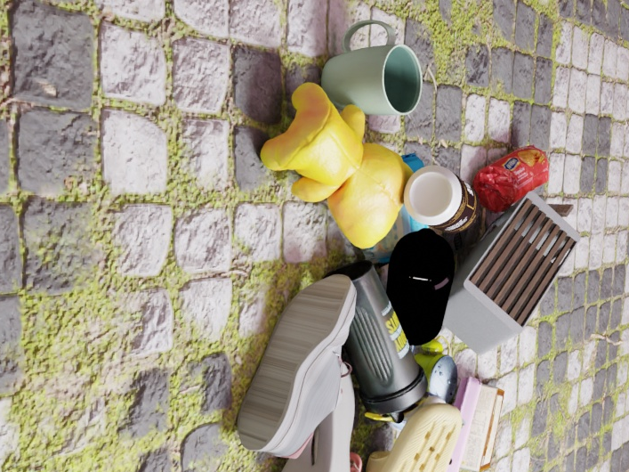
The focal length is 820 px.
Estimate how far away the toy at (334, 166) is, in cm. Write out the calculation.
Edges: (290, 123), (399, 215)
Physical span across the view ≈ 16.8 cm
Span in pixels = √((399 − 290)² + (215 − 123)²) = 143 px
Distance from the camera = focal length × physical span / span in pixels = 820 × 16.8 / 143 = 96.3 cm
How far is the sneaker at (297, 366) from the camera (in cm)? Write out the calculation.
Edges: (344, 275), (266, 453)
Physical span across the view ≈ 23.6 cm
Span in pixels = √((344 − 266)² + (453 − 275)²) = 194 px
Distance from the camera = focal length × physical span / span in pixels = 820 × 23.6 / 194 = 99.8 cm
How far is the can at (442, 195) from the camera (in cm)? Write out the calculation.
Edges: (403, 205), (480, 206)
Physical span across the view ≈ 9.7 cm
Span in pixels = √((480 − 403)² + (206 − 205)²) = 77 px
Distance from the camera = focal length × physical span / span in pixels = 820 × 9.7 / 77 = 103.3 cm
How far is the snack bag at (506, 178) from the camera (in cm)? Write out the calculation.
Edges: (479, 198), (548, 159)
Physical span across the view ≈ 13.4 cm
Span in pixels = √((548 − 479)² + (198 − 159)²) = 79 px
Distance from the camera = focal length × physical span / span in pixels = 820 × 13.4 / 79 = 139.1 cm
